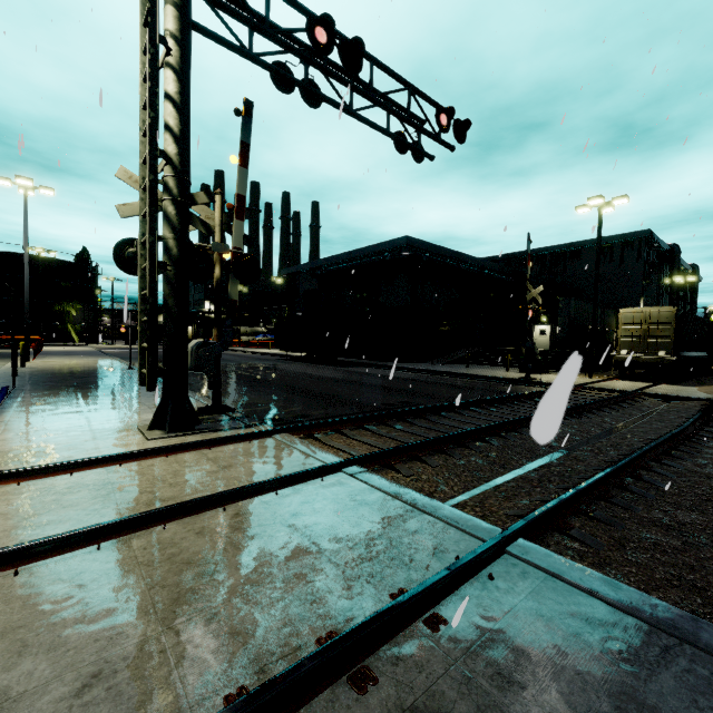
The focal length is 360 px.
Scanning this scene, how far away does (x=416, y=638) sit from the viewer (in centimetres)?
219

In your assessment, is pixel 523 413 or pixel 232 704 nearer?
pixel 232 704

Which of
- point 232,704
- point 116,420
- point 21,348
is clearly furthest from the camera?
point 21,348

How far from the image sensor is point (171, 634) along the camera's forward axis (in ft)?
7.11

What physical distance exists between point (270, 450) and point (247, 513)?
6.79ft

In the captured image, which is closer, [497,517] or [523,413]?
[497,517]

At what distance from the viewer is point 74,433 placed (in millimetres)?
6336

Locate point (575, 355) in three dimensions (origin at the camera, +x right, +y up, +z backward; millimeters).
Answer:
(213, 1, -347)

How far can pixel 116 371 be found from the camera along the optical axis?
54.6 feet

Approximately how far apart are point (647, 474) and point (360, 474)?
4.58 m

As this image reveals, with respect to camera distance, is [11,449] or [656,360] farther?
[656,360]

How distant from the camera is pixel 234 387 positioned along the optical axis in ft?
48.0

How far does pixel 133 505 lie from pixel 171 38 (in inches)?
297

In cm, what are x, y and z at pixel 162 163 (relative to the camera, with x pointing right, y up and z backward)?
(-346, 344, -634)

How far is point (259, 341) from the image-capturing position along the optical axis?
5869cm

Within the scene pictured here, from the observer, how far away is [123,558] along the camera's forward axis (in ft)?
9.45

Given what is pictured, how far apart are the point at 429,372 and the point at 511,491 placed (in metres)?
18.7

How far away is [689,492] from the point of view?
4.91 meters

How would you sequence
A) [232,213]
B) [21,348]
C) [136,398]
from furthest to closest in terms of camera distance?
[21,348]
[136,398]
[232,213]

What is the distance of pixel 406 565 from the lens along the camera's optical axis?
2.91 metres

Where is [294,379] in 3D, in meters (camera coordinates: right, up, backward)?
(-3.13, -1.16, -18.03)

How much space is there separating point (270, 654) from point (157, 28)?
8.47 meters

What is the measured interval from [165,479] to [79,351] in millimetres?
35939
